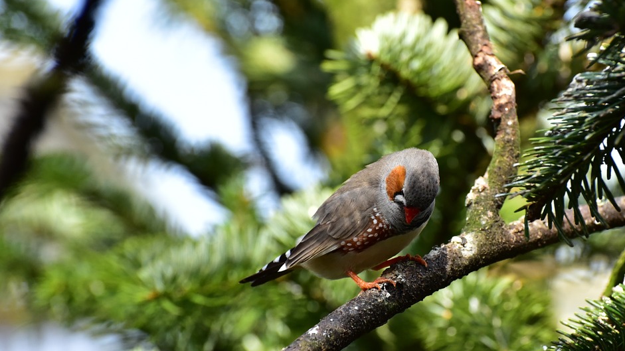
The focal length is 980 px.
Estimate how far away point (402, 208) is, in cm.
42.5
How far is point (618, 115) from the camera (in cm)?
28.8
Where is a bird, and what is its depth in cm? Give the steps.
Pixel: (366, 222)
Opposite edges: (252, 284), (438, 169)
Span in the image = √((438 - 252)² + (284 - 169)²) = 219 px
Real span ≈ 9.5 cm
Distance = focal length · real span / span in the image = 980 · 9.5 / 219 = 42.5 cm
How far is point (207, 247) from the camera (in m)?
0.436
